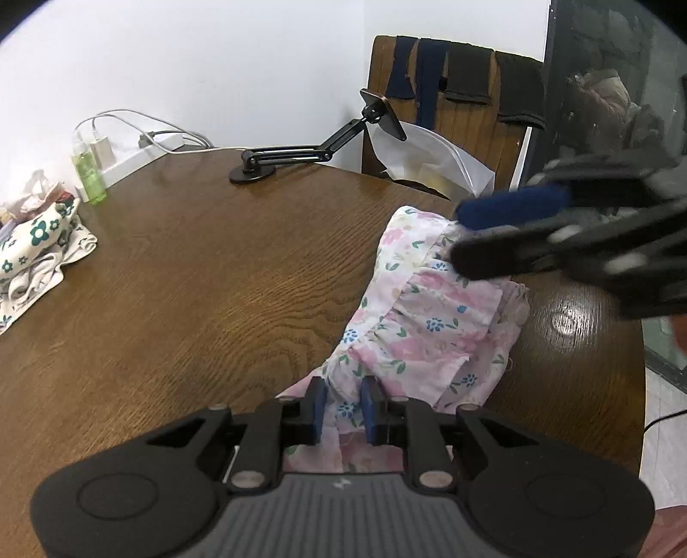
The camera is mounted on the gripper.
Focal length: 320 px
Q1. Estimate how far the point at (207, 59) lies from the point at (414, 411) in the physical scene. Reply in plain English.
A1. Just about 720 mm.

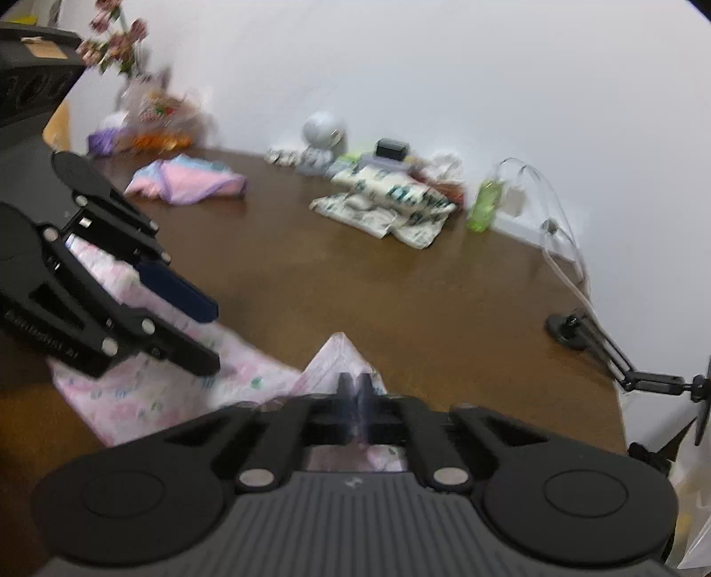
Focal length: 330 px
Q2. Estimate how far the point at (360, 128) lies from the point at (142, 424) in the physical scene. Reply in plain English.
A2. Just about 662 mm.

